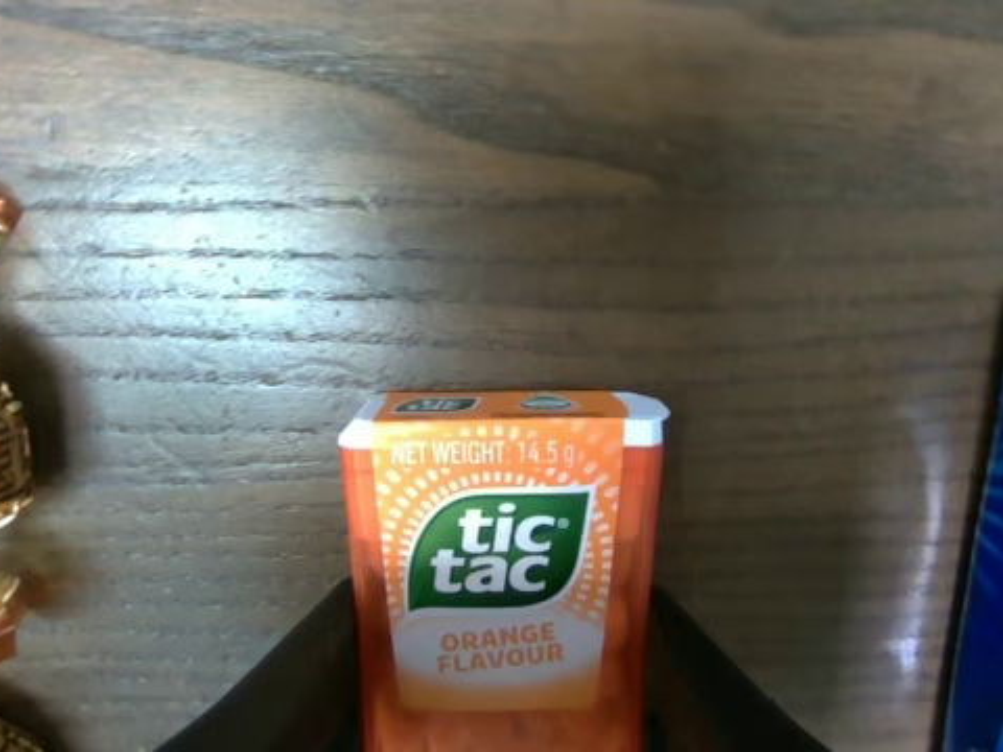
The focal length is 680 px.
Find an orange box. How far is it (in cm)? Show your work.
Location: (500, 479)
Endpoints: (354, 571), (650, 571)
Size in pixels = 650 - 354 = 296 px
True size: about 3.3 cm
Depth = focal length * true size / size in pixels = 680 * 3.3 / 296 = 7.6 cm
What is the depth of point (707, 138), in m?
0.091
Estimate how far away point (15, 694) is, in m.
0.099
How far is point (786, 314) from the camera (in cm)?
9.7
